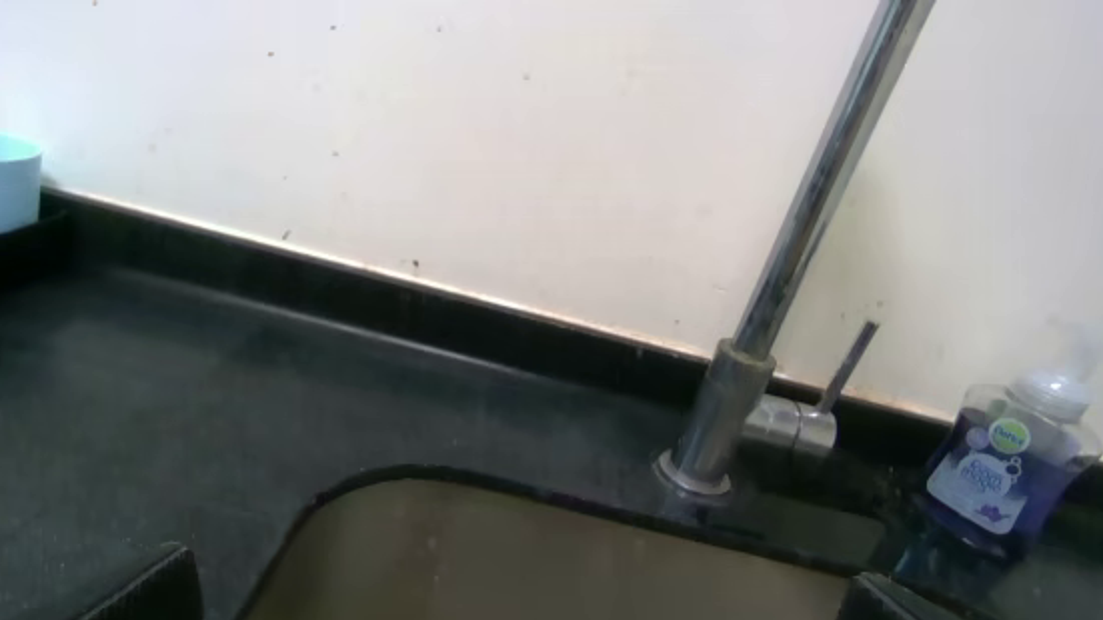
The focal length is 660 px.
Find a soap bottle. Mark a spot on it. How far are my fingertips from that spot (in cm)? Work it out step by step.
Where the fingertips would meet: at (519, 598), depth: about 9.7 cm
Soap bottle: at (1015, 451), depth: about 43.8 cm
Forward = object depth - fingertip depth = 43.8 - 9.7 = 34.1 cm
Right of the fingertips: about 33.6 cm
Down from the fingertips: about 2.2 cm
Distance = sqrt(forward^2 + right^2 + down^2) = sqrt(34.1^2 + 33.6^2 + 2.2^2) = 47.9 cm
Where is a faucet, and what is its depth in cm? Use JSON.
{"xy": [735, 413], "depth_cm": 39.7}
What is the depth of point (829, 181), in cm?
35.1
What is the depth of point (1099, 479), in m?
0.51
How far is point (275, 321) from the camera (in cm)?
48.2
